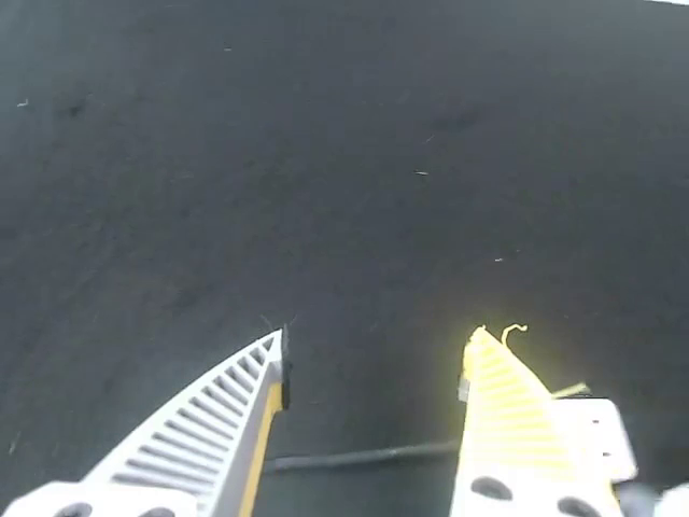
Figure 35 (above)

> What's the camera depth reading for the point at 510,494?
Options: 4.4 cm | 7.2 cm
7.2 cm
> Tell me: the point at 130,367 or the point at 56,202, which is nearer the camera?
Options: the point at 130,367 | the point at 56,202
the point at 130,367
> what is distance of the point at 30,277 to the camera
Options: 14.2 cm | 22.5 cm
22.5 cm
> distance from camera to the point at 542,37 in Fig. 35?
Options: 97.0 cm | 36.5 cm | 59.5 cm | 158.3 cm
36.5 cm
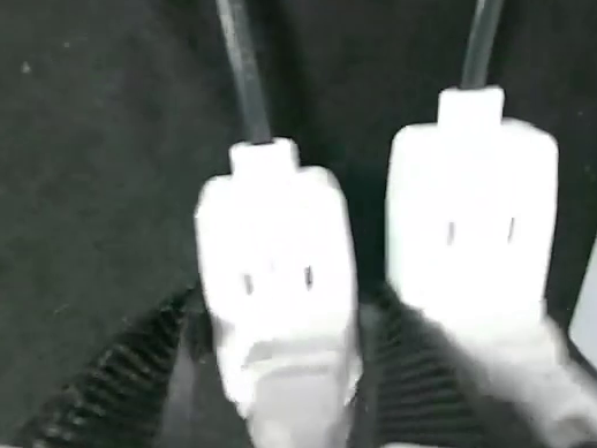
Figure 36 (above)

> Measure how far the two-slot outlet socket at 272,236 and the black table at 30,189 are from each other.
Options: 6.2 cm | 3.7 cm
6.2 cm
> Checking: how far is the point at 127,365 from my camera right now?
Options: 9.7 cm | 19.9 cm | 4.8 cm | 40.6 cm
9.7 cm
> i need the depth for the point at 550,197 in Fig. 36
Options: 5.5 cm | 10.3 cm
10.3 cm
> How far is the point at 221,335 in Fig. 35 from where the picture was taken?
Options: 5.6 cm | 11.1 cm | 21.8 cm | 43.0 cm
21.8 cm
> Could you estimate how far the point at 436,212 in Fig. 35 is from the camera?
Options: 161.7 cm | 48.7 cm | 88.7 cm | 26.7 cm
26.7 cm
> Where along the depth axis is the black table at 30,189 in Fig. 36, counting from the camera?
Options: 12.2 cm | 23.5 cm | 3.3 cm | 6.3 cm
12.2 cm
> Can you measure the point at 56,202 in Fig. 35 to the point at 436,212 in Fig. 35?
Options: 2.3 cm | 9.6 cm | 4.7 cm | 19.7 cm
19.7 cm
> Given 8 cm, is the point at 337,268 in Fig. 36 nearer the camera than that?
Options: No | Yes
No
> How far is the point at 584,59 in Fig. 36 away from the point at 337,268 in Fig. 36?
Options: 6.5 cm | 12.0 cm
6.5 cm
